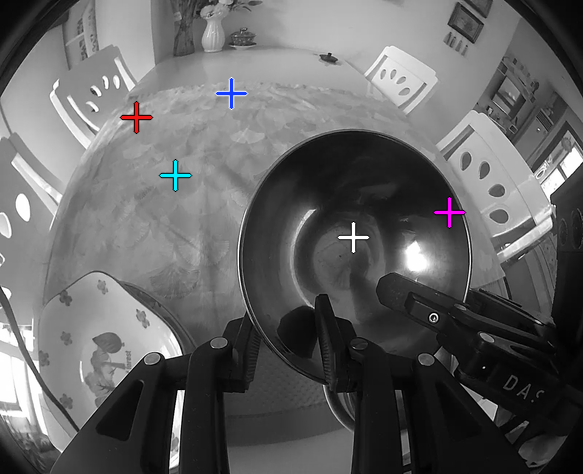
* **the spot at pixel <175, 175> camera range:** 27cm
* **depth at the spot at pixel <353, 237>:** 14cm
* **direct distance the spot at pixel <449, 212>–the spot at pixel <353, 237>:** 6cm
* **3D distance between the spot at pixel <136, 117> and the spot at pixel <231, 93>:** 22cm
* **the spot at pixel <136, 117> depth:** 34cm
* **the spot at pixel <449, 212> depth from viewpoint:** 10cm
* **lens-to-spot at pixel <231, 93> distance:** 41cm
